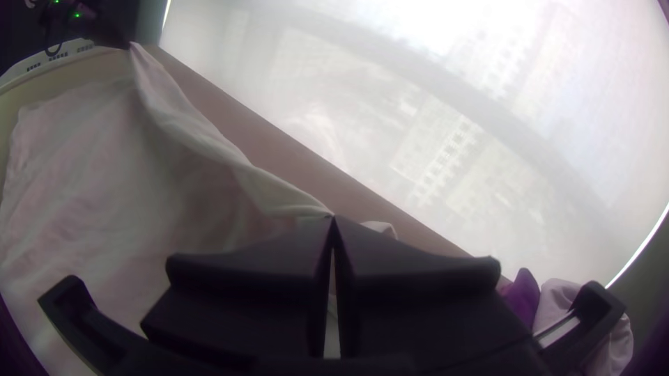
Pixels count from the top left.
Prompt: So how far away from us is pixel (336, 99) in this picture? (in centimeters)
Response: I'd estimate 54.1 cm.

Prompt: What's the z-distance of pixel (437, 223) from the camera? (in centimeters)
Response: 50.9 cm from the camera.

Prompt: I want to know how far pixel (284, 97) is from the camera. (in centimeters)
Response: Around 59.8 cm.

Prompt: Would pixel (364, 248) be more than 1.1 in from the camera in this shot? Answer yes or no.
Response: Yes.

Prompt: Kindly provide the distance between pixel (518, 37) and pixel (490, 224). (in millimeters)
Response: Estimated: 409 mm.

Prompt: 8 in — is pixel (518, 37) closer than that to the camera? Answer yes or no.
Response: No.

